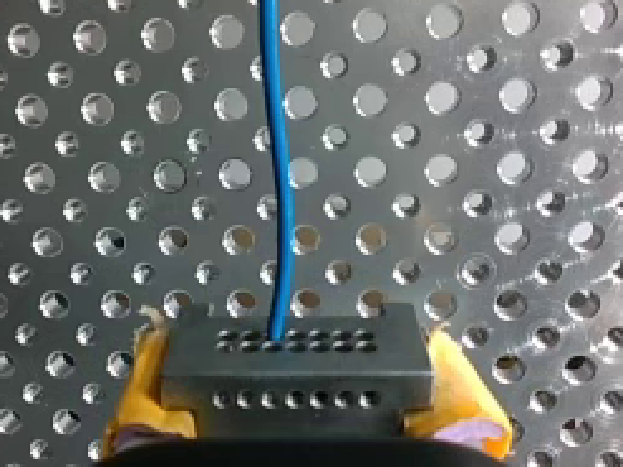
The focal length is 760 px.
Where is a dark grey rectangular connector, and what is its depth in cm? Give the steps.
Position in the image: (329, 382)
Endpoints: (162, 373), (429, 369)
Apparent size = sqrt((429 - 162)^2 + (373 - 369)^2) = 267 px
Actual size: about 4.2 cm
Distance from the camera = focal length * actual size / apparent size = 760 * 4.2 / 267 = 12.0 cm
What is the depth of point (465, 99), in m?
0.21
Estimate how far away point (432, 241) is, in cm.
22.4
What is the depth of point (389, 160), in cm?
21.8
